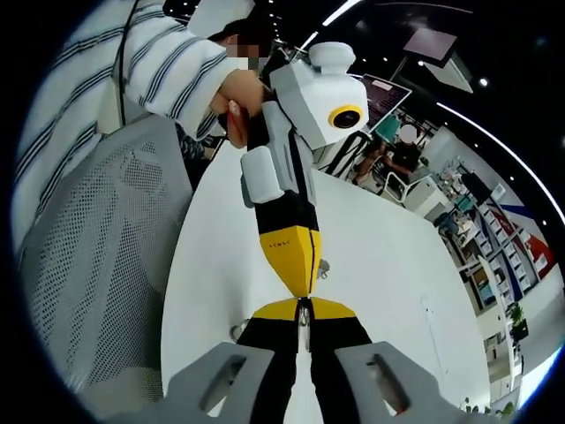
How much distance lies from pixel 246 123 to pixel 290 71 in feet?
0.175

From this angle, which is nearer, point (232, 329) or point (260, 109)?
point (260, 109)

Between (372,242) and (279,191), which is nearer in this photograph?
(279,191)

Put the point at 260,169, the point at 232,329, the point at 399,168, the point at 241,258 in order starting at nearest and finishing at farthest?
1. the point at 260,169
2. the point at 232,329
3. the point at 241,258
4. the point at 399,168

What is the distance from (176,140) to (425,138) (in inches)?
263.00

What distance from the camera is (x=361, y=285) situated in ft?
1.116

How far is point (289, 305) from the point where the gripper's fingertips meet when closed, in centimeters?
2.8

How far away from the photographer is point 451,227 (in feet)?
9.646

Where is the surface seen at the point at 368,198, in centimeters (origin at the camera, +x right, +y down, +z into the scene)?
(27.0, -6.3, 64.1)

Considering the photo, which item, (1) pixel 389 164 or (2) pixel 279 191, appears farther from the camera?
(1) pixel 389 164

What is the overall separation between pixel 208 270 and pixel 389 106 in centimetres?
70.4

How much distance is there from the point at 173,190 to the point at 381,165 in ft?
7.395

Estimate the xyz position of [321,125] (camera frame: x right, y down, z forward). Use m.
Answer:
(0.022, -0.071, 0.135)

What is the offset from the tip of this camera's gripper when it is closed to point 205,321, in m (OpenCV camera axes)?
(-0.114, 0.068, 0.059)

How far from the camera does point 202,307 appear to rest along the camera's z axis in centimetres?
19.5

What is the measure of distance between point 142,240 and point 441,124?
22.831ft

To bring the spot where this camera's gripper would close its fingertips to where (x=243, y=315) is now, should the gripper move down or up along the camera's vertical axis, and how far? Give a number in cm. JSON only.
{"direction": "down", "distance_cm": 6.9}

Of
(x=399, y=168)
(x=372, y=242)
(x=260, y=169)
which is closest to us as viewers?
(x=260, y=169)

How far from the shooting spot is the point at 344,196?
1.841 ft

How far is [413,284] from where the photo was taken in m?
0.421

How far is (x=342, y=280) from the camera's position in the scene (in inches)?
12.95

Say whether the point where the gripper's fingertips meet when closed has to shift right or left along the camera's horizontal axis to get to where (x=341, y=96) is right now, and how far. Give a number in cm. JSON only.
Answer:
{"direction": "right", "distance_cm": 2.9}

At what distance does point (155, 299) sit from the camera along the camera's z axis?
0.651 ft

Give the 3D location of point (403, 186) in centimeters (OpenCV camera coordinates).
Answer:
(130.4, -34.4, 195.6)

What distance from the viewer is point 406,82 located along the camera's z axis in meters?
1.264

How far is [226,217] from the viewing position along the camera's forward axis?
1.017ft

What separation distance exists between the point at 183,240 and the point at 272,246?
20.6cm
